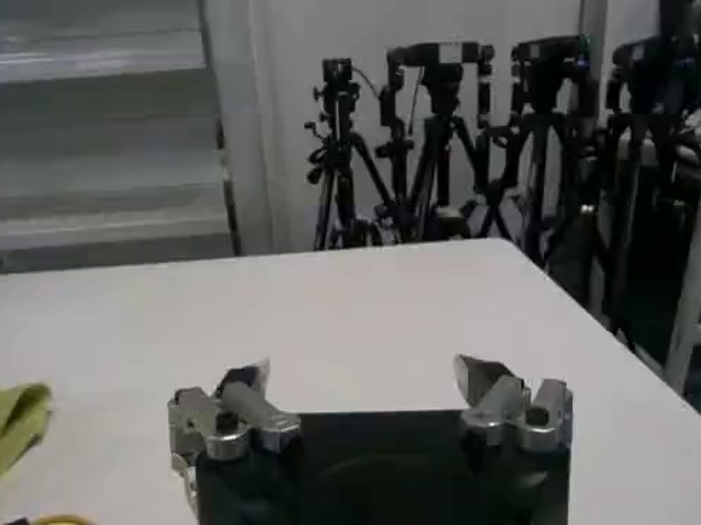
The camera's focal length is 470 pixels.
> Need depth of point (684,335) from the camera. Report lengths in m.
Around 1.231 m.
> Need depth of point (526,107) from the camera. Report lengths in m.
Around 1.368 m.
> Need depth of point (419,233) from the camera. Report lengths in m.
Around 1.238 m.
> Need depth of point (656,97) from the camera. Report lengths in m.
Around 1.212 m.
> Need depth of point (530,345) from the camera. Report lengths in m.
Around 0.416 m.
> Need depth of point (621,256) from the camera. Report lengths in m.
Around 1.198 m.
